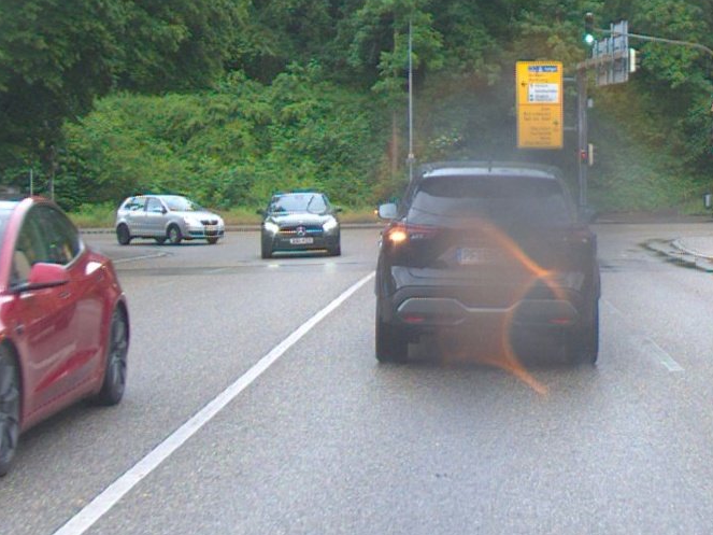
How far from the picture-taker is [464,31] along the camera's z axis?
78740 mm

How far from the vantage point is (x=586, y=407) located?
37.5 feet

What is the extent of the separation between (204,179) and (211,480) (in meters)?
70.1

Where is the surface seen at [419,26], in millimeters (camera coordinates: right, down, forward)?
(2787, -10123, 76262)

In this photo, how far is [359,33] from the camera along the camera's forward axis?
3128 inches

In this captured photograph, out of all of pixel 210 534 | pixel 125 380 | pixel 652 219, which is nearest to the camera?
pixel 210 534

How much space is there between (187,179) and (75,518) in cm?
6992

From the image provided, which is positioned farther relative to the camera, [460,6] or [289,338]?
[460,6]

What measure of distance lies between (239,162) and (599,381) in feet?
217

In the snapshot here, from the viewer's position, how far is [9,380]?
915 centimetres

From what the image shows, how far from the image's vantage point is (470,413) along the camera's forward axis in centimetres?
1101

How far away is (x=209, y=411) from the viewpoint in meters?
11.3

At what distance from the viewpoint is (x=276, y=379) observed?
510 inches

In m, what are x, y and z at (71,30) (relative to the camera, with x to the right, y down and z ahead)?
(-6.80, -5.41, 42.27)

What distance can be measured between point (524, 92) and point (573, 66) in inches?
161

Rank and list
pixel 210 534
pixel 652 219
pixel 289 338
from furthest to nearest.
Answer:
pixel 652 219 → pixel 289 338 → pixel 210 534

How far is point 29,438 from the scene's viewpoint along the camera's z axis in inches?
374

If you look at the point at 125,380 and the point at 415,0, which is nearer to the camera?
the point at 125,380

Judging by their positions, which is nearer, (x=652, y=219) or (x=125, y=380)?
(x=125, y=380)

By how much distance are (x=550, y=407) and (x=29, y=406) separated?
3557mm

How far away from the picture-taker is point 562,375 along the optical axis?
13180 millimetres

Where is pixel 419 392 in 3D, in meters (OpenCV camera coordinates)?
(0.48, 0.89, 13.06)

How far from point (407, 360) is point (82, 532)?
6.16 metres
